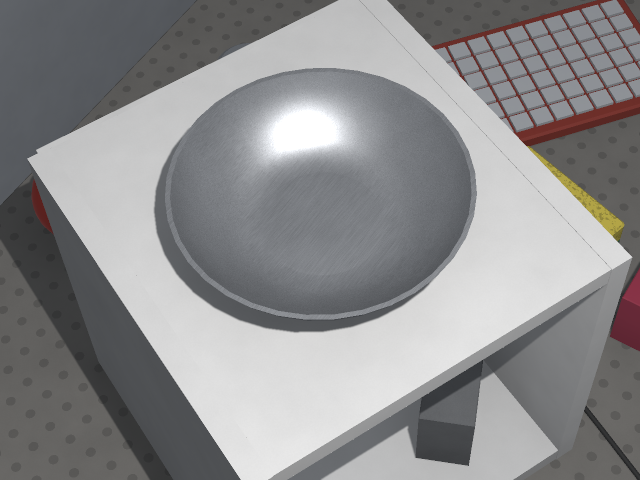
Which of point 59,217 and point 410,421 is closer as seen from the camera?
point 59,217

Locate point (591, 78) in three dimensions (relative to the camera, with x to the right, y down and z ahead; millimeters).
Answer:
(241, -143, 1151)

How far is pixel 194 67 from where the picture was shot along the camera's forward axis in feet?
3.918

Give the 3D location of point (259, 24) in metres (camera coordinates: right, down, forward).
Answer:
(-0.057, -0.203, 1.222)

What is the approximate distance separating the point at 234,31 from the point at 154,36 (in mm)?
323

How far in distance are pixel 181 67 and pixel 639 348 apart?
0.485 metres

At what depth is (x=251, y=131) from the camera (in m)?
0.789

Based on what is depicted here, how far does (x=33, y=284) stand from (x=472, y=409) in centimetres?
38.8

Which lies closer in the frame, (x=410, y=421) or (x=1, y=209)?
(x=410, y=421)

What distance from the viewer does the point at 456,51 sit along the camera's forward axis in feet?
3.850

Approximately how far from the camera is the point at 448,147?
2.498ft

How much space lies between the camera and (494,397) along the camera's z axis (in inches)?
38.59

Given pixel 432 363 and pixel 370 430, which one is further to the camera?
pixel 370 430

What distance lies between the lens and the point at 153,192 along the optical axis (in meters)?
0.790

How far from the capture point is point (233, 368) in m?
0.721

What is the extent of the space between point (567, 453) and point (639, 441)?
2.19 inches

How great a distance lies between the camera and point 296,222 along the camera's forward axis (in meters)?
0.770
